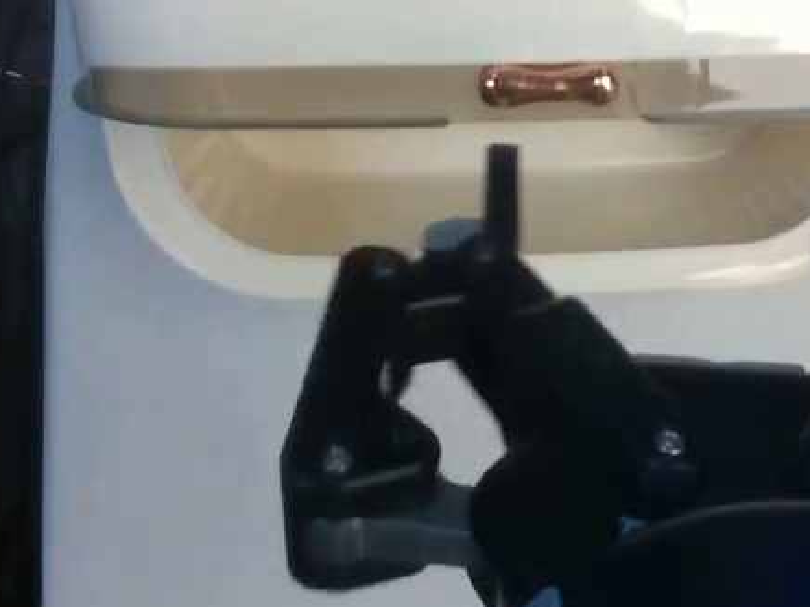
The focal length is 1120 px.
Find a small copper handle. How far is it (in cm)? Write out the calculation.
Pixel: (510, 85)
Edge pixels: (480, 84), (617, 84)
Apparent size = 617 - 480 = 137 px
True size: about 4.3 cm
Depth = focal length * true size / apparent size = 1120 * 4.3 / 137 = 35.2 cm
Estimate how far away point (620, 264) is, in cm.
50.5
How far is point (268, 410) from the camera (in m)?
0.683
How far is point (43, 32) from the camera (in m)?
1.323
